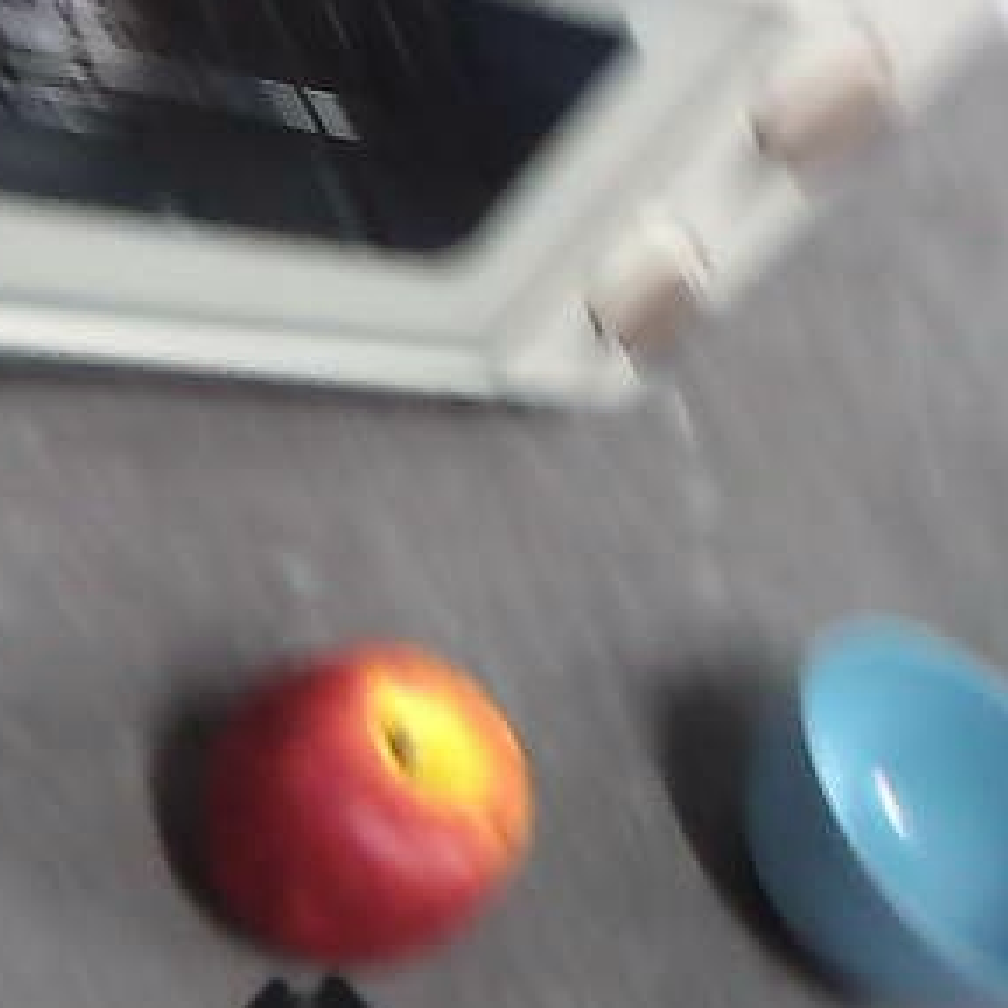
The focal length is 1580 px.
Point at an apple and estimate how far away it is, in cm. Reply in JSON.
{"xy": [365, 775], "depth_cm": 34.8}
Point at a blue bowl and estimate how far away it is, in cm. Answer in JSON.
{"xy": [932, 838], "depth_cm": 50.9}
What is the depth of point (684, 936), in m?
0.455
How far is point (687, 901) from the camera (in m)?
0.464
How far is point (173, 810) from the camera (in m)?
0.394
